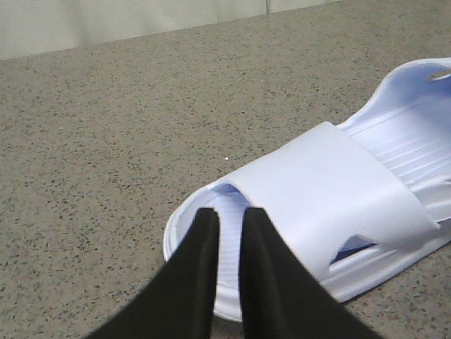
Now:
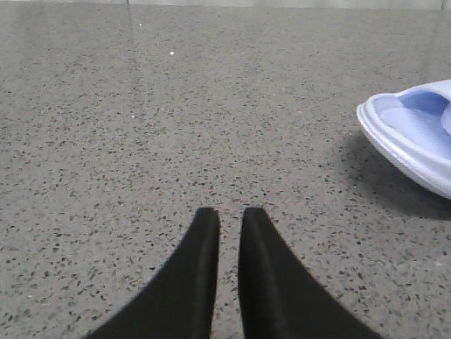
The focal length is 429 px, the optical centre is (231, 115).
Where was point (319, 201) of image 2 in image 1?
out of view
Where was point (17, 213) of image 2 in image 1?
out of view
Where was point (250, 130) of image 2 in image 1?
[65, 258]
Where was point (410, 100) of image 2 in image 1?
[222, 191]
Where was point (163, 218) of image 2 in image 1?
out of view
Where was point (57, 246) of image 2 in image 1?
out of view
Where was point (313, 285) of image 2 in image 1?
on the gripper
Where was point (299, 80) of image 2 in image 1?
[124, 156]
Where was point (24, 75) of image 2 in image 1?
out of view
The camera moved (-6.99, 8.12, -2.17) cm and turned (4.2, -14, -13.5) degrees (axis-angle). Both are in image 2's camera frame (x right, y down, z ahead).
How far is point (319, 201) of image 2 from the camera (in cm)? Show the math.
In image 1: out of view, so can't triangulate
Depth by eye ≈ 24.0 cm
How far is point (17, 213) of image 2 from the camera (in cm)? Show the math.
In image 1: out of view, so can't triangulate
Depth by eye ≈ 22.7 cm
